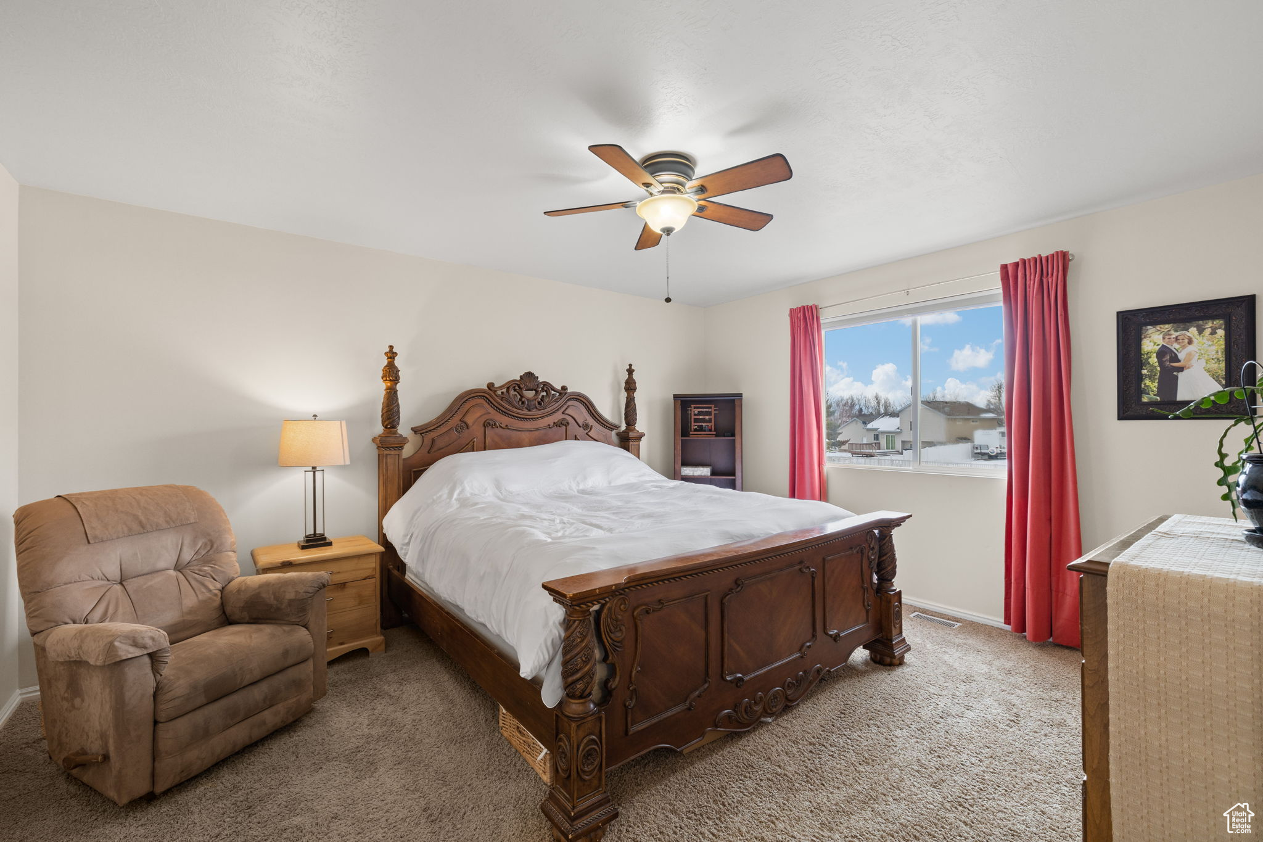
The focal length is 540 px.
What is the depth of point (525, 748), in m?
2.062
